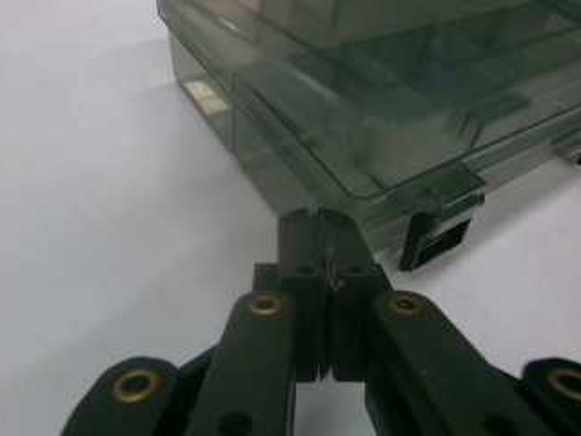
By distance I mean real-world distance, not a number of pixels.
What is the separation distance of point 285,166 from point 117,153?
0.278 feet

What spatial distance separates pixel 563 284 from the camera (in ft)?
0.475

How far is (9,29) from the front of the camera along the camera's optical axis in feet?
0.647

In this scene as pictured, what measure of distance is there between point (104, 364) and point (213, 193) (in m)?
0.069

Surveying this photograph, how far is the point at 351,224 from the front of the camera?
0.297 feet

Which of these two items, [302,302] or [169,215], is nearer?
[302,302]

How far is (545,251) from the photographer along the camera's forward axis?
0.153 metres

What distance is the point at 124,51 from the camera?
0.199 metres

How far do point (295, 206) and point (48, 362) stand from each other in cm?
8.0

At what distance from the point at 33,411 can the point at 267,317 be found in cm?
7.5

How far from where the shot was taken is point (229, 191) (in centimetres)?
15.0

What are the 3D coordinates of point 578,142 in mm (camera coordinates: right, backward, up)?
(133, -186, 35)

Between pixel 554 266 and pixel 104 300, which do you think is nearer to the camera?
pixel 104 300

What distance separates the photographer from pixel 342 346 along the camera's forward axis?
0.244 ft

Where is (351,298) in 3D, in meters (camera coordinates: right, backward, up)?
(0.011, -0.074, -0.015)

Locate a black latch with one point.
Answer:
[438, 238]

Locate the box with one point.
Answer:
[396, 100]

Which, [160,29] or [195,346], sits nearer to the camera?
[195,346]

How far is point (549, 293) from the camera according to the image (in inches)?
5.57
